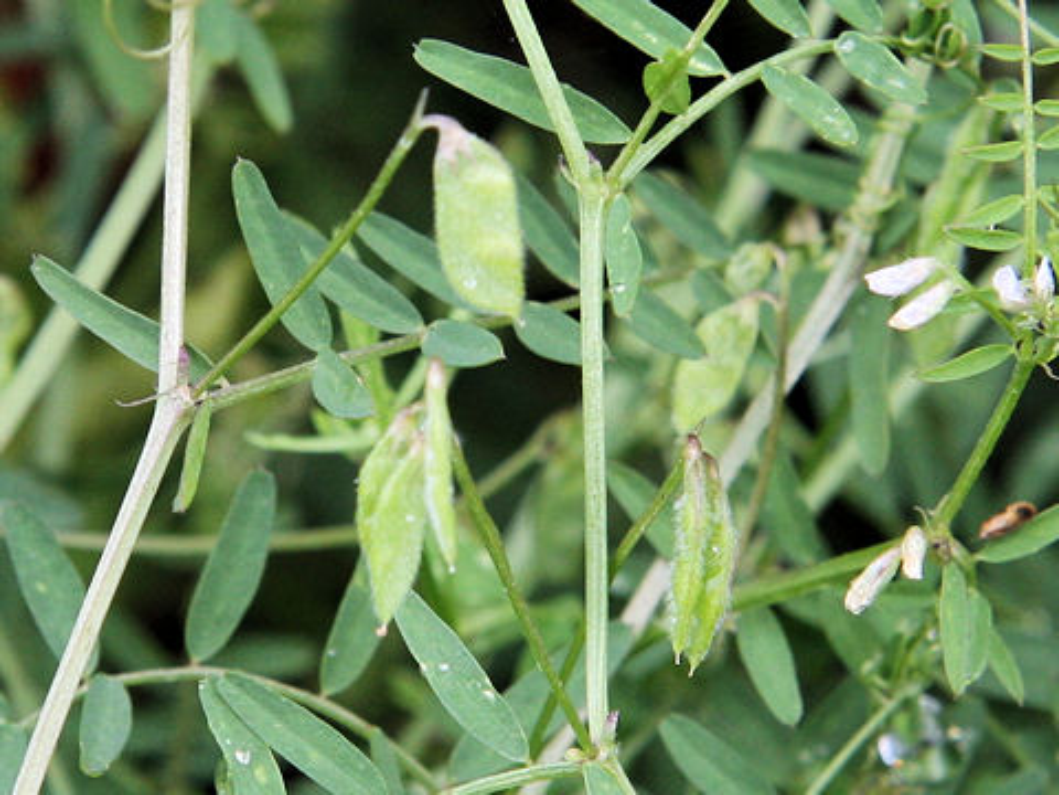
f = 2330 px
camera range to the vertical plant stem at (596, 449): 9.8 centimetres
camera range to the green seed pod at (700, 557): 9.9 centimetres
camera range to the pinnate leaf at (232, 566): 11.7 centimetres
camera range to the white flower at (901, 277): 10.2 centimetres
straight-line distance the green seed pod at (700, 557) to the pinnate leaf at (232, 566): 2.9 centimetres
